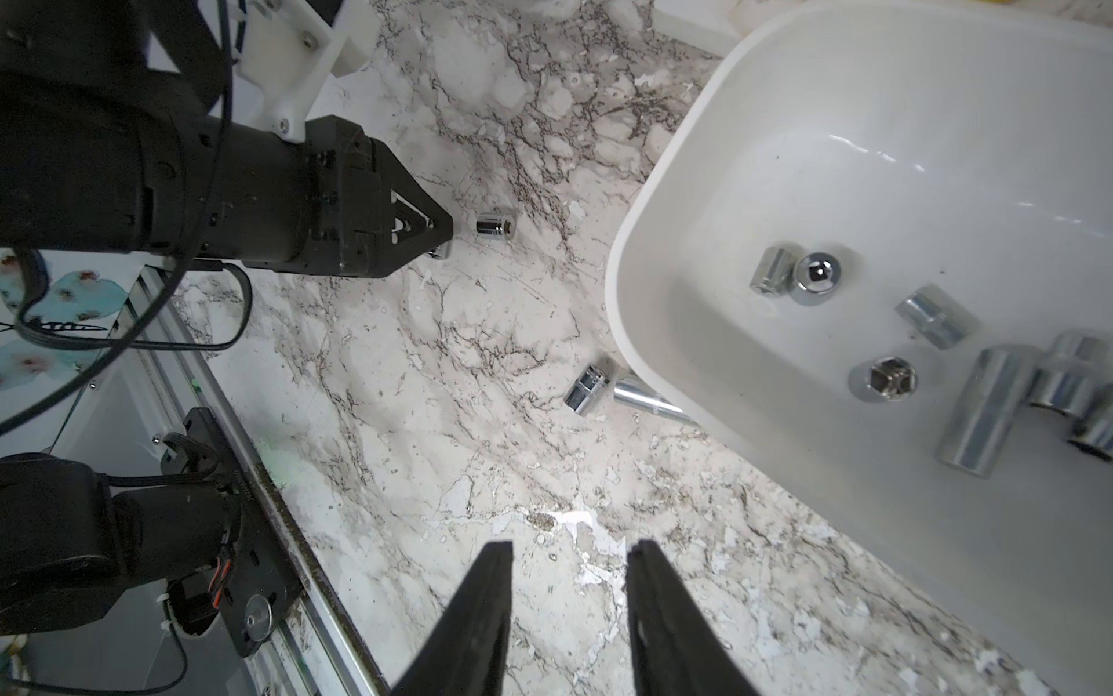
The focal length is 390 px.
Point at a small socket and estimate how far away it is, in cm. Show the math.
Location: (817, 274)
Edges: (808, 306), (823, 252)
Size in pixels = √((823 - 808)² + (306 - 252)²) = 56 px
Physical size ≈ 2.7 cm
Distance = focal length · physical size / size in pixels = 390 · 2.7 / 56 = 18.8 cm
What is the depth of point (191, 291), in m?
0.412
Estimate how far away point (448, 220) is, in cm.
24.5
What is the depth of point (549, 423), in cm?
24.0
